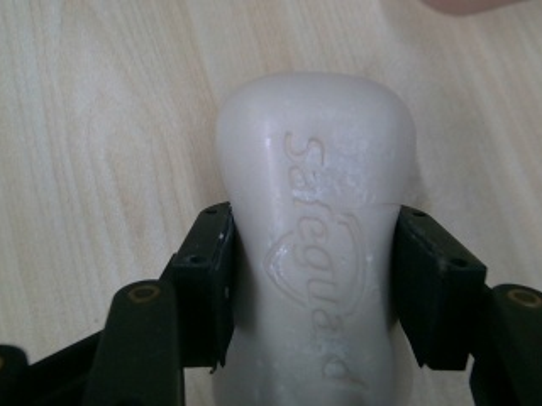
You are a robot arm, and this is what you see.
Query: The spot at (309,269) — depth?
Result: The distance from the camera to the spot at (309,269) comes out to 7.0 cm.
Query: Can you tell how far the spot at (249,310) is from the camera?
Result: Looking through the camera, the spot at (249,310) is about 7.4 cm away.
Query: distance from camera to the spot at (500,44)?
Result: The z-distance from the camera to the spot at (500,44) is 12.8 cm.
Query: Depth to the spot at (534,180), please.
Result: In this image, the depth of the spot at (534,180) is roughly 12.5 cm.
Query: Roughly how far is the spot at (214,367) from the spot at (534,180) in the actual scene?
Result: The distance from the spot at (214,367) to the spot at (534,180) is 12.1 cm.
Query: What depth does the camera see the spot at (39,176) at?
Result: Seen from the camera, the spot at (39,176) lies at a depth of 12.1 cm.
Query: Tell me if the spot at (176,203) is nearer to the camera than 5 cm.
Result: No
